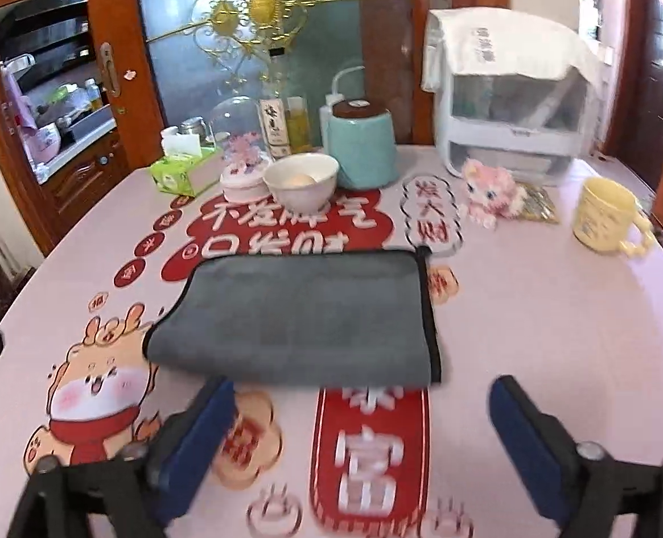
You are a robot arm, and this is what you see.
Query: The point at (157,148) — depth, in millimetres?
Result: 789mm.
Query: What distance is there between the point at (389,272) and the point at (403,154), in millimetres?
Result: 361mm.
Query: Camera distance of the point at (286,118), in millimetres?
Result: 623mm.
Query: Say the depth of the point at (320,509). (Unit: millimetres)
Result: 221mm.
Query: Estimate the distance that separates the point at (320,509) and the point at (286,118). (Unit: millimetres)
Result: 625mm.
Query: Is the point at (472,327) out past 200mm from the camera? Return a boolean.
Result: True
